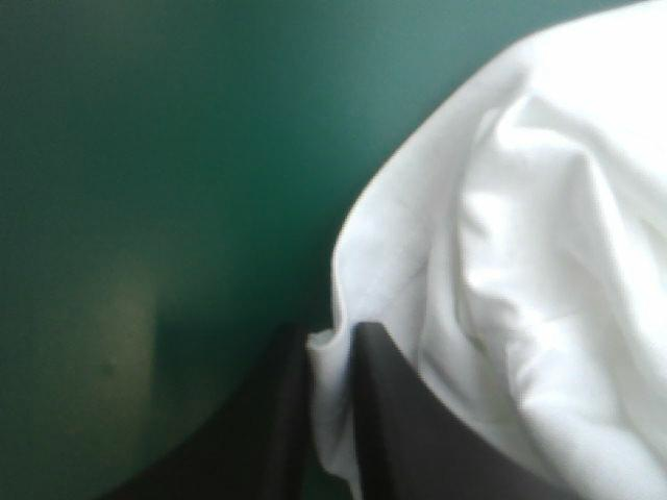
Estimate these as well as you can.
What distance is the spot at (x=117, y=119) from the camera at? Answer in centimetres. About 12.4 cm.
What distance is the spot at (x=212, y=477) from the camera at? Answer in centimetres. About 6.2 cm.
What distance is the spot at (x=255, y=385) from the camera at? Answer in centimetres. About 8.7 cm.
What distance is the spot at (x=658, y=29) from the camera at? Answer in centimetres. About 11.5 cm.
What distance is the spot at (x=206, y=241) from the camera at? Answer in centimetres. About 12.5 cm.
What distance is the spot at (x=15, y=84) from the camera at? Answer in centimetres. About 12.4 cm.
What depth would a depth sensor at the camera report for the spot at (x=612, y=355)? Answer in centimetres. About 11.7 cm.
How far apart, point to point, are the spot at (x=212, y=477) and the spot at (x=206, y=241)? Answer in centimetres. About 7.0 cm.
